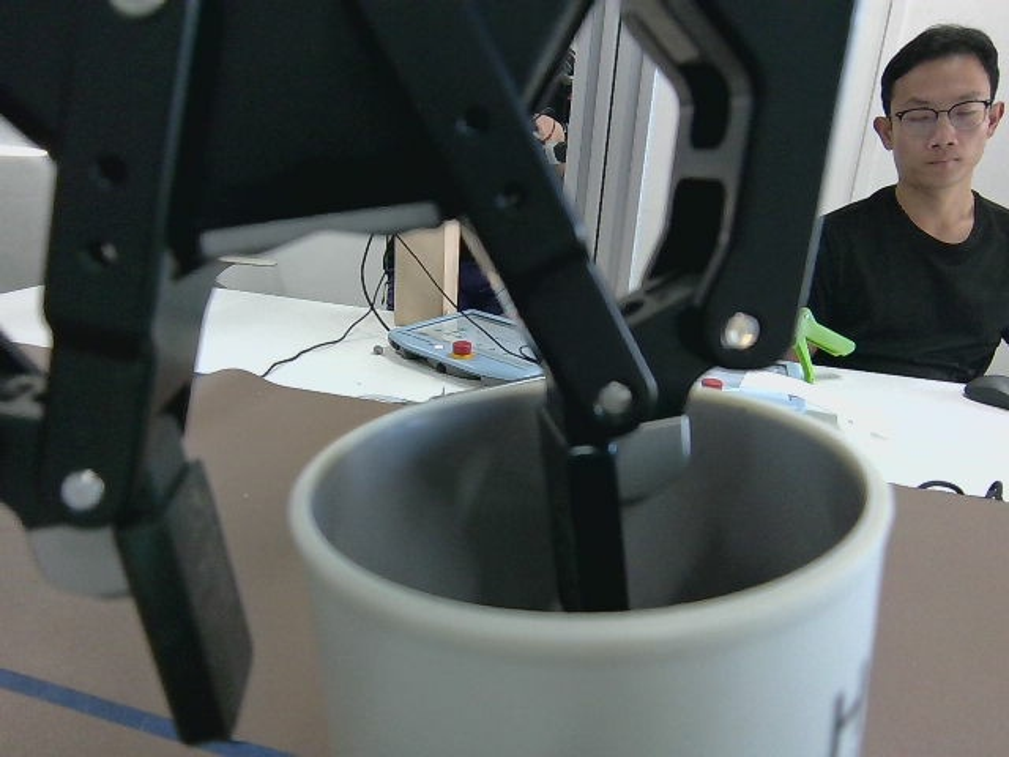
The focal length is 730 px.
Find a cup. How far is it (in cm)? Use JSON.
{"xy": [737, 655], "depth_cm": 7.8}
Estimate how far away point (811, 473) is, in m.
0.12
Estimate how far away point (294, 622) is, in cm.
40.2
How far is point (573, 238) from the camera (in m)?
0.09
